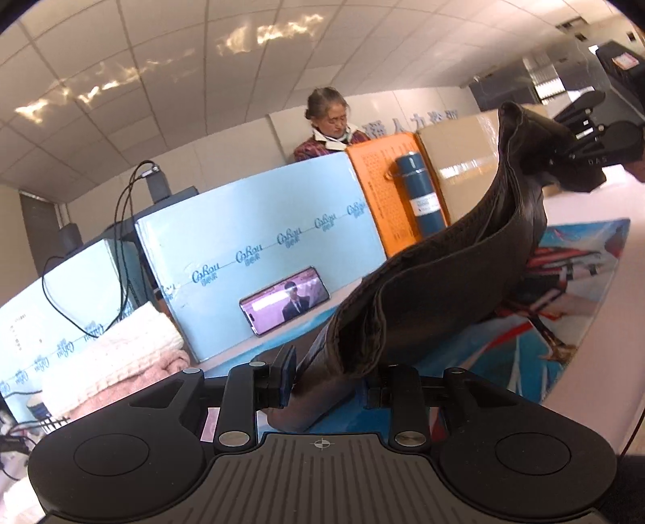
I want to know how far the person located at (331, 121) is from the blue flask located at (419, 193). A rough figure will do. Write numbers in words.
Seventy-nine centimetres
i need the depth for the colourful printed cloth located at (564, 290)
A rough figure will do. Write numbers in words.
Twenty-four centimetres
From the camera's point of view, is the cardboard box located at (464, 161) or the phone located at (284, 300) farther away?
The cardboard box
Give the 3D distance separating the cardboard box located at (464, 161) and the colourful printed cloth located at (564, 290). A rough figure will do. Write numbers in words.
Fifty-six centimetres
